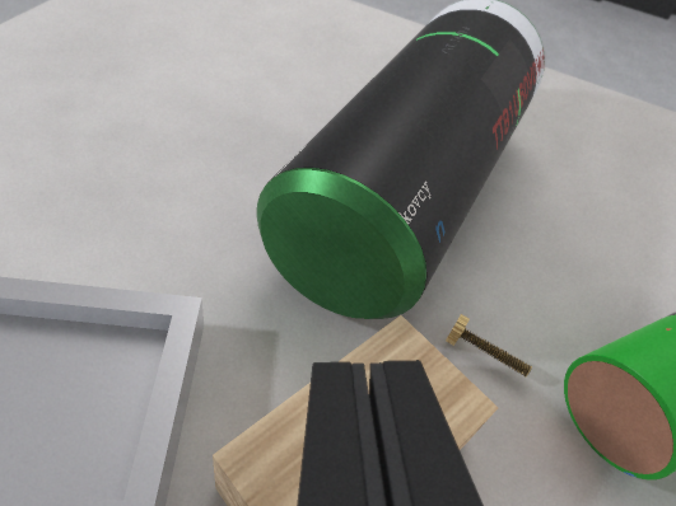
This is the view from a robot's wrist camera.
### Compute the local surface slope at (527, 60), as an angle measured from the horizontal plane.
47 deg

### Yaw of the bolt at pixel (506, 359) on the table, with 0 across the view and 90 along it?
32 deg

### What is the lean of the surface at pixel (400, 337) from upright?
90 deg

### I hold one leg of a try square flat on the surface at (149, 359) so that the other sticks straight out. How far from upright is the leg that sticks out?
0 deg

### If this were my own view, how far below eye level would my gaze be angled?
49 deg

